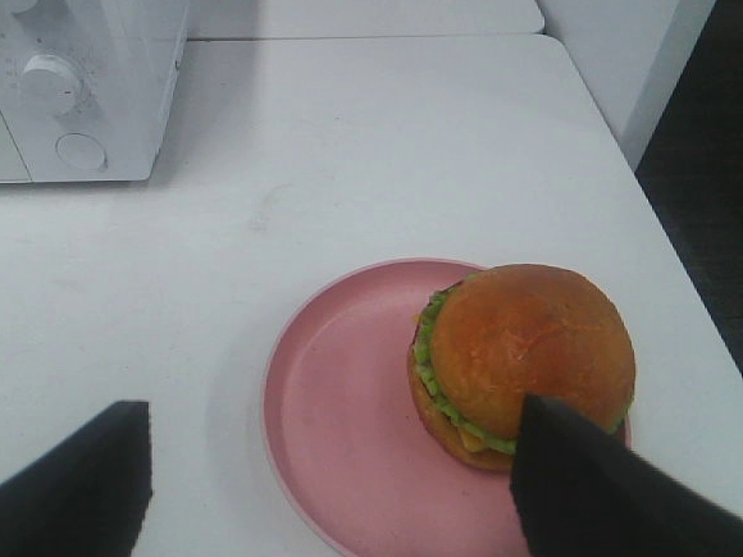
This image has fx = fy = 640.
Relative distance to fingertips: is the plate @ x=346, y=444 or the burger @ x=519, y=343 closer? burger
